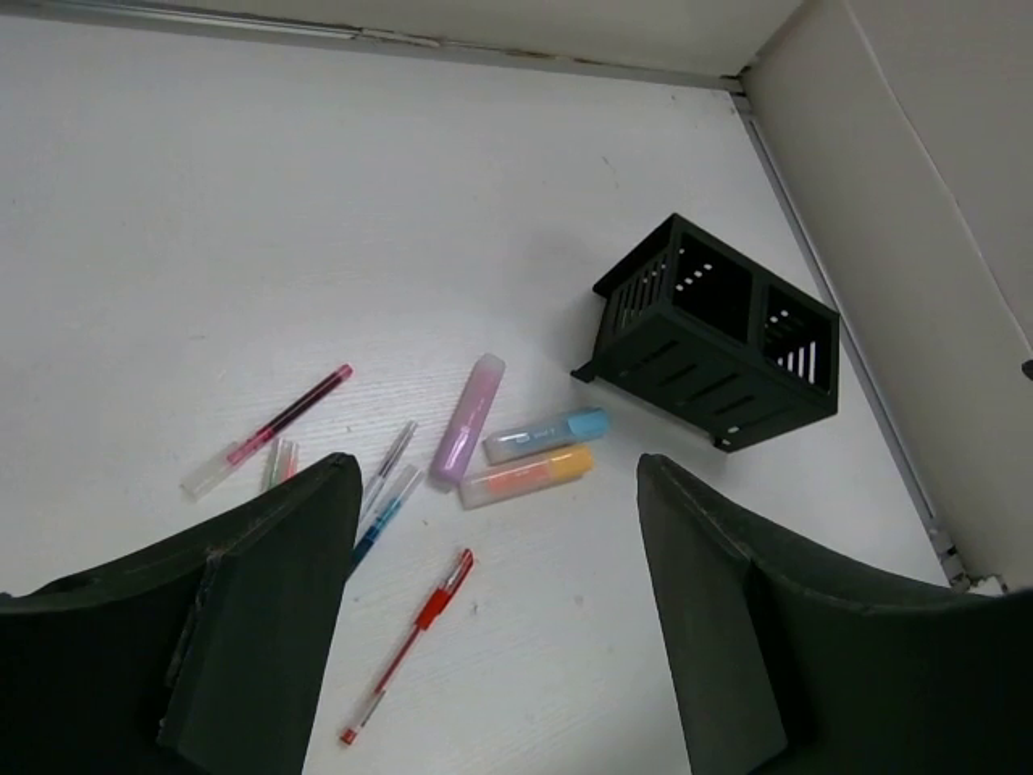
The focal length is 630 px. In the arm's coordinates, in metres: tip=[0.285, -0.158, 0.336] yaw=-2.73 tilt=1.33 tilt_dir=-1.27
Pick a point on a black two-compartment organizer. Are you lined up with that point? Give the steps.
Black two-compartment organizer: pixel (707, 338)
Spot straight below the gripper: (304, 599)
Gap right in the image ≈ 0.254 m
Gap up in the image ≈ 0.189 m
Image right, in the arm's axes = (cos(yaw), sin(yaw)) = (cos(-2.73), sin(-2.73)) = (-0.916, -0.400)
Image up, in the arm's axes = (-sin(yaw), cos(yaw)) = (0.400, -0.916)
Move = gap right × image right + gap up × image up = 0.254 × (-0.916, -0.400) + 0.189 × (0.400, -0.916) = (-0.157, -0.275) m
Goal = tip + move = (0.285, -0.158) + (-0.157, -0.275) = (0.128, -0.433) m
Distance to move = √((-0.157)² + (-0.275)²) = 0.317 m
Lined up (within 0.02 m)? 0.317 ≥ 0.02, so no
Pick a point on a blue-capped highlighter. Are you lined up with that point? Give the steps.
Blue-capped highlighter: pixel (578, 427)
Spot straight below the gripper: (304, 599)
Gap right in the image ≈ 0.205 m
Gap up in the image ≈ 0.149 m
Image right, in the arm's axes = (cos(yaw), sin(yaw)) = (cos(-2.73), sin(-2.73)) = (-0.916, -0.400)
Image up, in the arm's axes = (-sin(yaw), cos(yaw)) = (0.400, -0.916)
Move = gap right × image right + gap up × image up = 0.205 × (-0.916, -0.400) + 0.149 × (0.400, -0.916) = (-0.128, -0.218) m
Goal = tip + move = (0.285, -0.158) + (-0.128, -0.218) = (0.157, -0.376) m
Distance to move = √((-0.128)² + (-0.218)²) = 0.253 m
Lined up (within 0.02 m)? 0.253 ≥ 0.02, so no
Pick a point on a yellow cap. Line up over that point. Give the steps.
Yellow cap: pixel (572, 460)
Spot straight below the gripper: (304, 599)
Gap right in the image ≈ 0.198 m
Gap up in the image ≈ 0.118 m
Image right, in the arm's axes = (cos(yaw), sin(yaw)) = (cos(-2.73), sin(-2.73)) = (-0.916, -0.400)
Image up, in the arm's axes = (-sin(yaw), cos(yaw)) = (0.400, -0.916)
Move = gap right × image right + gap up × image up = 0.198 × (-0.916, -0.400) + 0.118 × (0.400, -0.916) = (-0.134, -0.187) m
Goal = tip + move = (0.285, -0.158) + (-0.134, -0.187) = (0.151, -0.345) m
Distance to move = √((-0.134)² + (-0.187)²) = 0.230 m
Lined up already (within 0.02 m)? 0.230 ≥ 0.02, so no
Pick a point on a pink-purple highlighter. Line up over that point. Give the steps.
Pink-purple highlighter: pixel (460, 436)
Spot straight below the gripper: (304, 599)
Gap right in the image ≈ 0.102 m
Gap up in the image ≈ 0.128 m
Image right, in the arm's axes = (cos(yaw), sin(yaw)) = (cos(-2.73), sin(-2.73)) = (-0.916, -0.400)
Image up, in the arm's axes = (-sin(yaw), cos(yaw)) = (0.400, -0.916)
Move = gap right × image right + gap up × image up = 0.102 × (-0.916, -0.400) + 0.128 × (0.400, -0.916) = (-0.042, -0.158) m
Goal = tip + move = (0.285, -0.158) + (-0.042, -0.158) = (0.243, -0.316) m
Distance to move = √((-0.042)² + (-0.158)²) = 0.163 m
Lined up already (within 0.02 m)? 0.163 ≥ 0.02, so no
